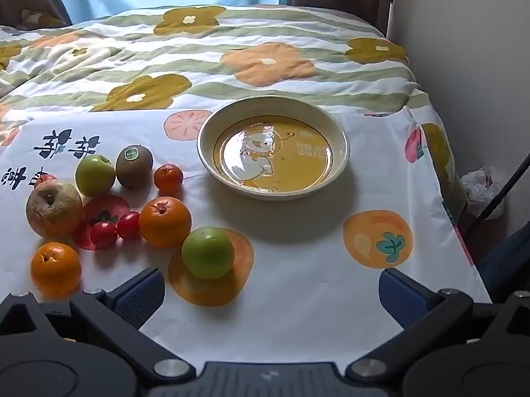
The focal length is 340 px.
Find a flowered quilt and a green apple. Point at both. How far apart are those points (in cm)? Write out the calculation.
Flowered quilt: at (195, 57), depth ≈ 98.7 cm
Green apple: at (208, 250), depth ≈ 31.9 cm
Offset in the image plane ≈ 51.4 cm
Depth offset = 98.7 − 31.9 = 66.8 cm
Straight-line distance = √(offset in the image plane² + depth offset²) = √(51.4² + 66.8²) = 84.3 cm
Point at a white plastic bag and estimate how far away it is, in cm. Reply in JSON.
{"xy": [483, 183], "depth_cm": 80.9}
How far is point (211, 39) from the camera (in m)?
1.077
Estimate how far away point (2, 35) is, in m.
1.083
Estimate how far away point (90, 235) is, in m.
0.346
